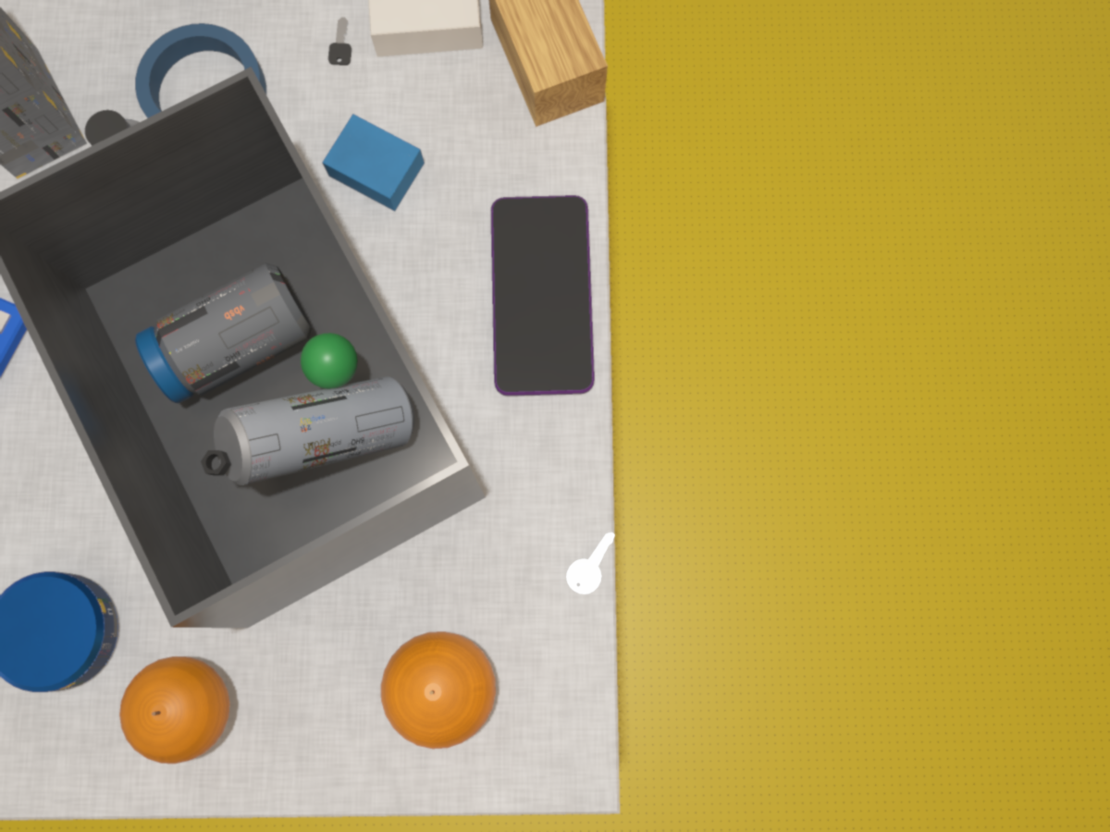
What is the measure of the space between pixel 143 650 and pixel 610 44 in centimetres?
130.4

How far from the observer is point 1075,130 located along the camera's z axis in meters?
1.784

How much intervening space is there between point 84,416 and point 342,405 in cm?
16.8

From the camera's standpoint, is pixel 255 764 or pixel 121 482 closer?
pixel 121 482

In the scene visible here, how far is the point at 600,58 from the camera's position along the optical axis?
0.858 meters

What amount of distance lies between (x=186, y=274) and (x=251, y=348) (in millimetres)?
112

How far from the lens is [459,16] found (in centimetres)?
89.1

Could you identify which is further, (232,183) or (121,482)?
(232,183)

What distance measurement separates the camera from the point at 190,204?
0.847 metres

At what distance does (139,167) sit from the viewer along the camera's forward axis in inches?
30.22

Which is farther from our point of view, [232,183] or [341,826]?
[341,826]

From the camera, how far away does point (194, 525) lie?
82.4 cm

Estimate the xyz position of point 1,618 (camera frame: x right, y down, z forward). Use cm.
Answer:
(-39.3, 14.4, 80.3)

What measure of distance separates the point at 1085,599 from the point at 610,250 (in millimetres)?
868

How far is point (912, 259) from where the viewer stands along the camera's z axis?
1744 millimetres

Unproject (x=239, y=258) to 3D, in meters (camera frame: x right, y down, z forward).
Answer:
(-0.248, -0.124, 0.887)

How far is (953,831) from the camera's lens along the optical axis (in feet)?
5.205
